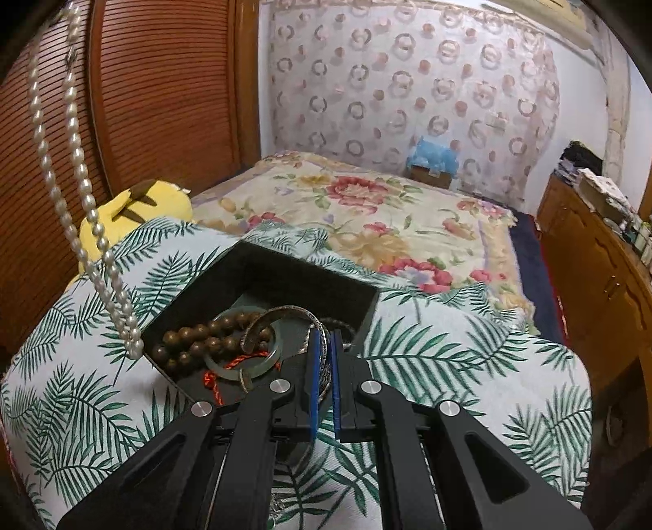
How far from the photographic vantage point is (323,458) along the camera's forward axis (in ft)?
0.444

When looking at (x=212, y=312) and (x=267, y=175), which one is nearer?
(x=212, y=312)

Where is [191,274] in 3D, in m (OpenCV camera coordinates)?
(-0.152, 0.000, 0.259)

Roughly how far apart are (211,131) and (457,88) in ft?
5.361

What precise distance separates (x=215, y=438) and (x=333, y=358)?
0.057 m

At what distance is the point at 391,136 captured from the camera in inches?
65.89

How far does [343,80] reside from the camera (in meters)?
1.492

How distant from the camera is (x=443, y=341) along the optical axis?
0.652ft

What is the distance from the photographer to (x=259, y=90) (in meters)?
1.670

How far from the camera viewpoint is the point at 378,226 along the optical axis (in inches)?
33.28

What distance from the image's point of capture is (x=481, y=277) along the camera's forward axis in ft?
2.206

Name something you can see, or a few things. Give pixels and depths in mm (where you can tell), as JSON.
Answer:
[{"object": "yellow plush", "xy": [135, 211], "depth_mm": 519}, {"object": "red cord", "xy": [208, 378]}, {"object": "silver bracelet", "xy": [322, 358]}, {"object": "silver cuff", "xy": [316, 323]}, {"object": "leaf-print pillow", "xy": [448, 350], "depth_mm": 193}, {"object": "wooden wardrobe", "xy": [163, 101], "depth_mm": 636}]

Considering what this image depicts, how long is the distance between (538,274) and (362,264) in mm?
701

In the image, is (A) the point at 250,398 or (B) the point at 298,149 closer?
(A) the point at 250,398

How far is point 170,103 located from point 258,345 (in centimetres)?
102.9

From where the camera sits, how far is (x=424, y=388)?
171mm

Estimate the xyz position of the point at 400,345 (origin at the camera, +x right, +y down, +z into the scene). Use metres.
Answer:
(0.064, 0.060, 0.200)

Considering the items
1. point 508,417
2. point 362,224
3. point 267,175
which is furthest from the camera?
point 267,175
